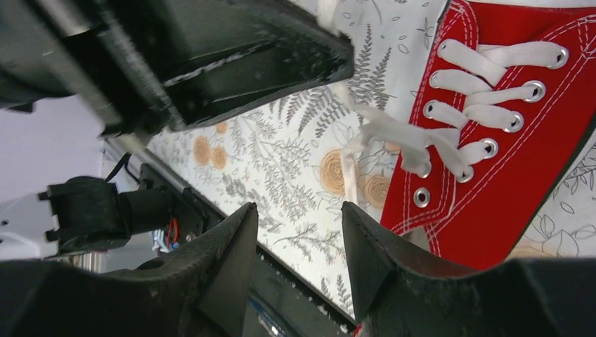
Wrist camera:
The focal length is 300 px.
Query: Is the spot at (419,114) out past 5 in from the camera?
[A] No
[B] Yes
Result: B
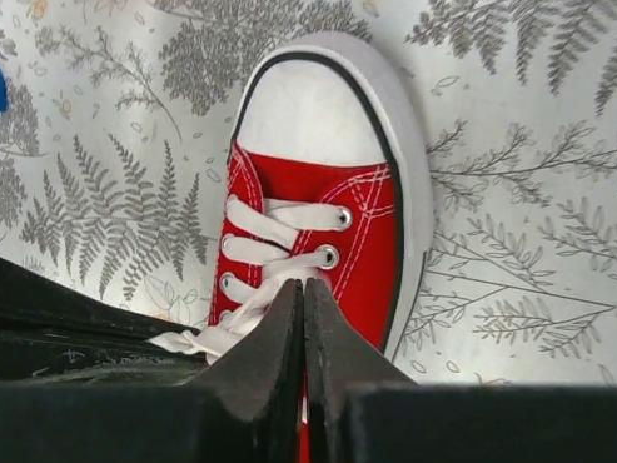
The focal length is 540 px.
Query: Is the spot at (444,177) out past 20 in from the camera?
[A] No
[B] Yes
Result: A
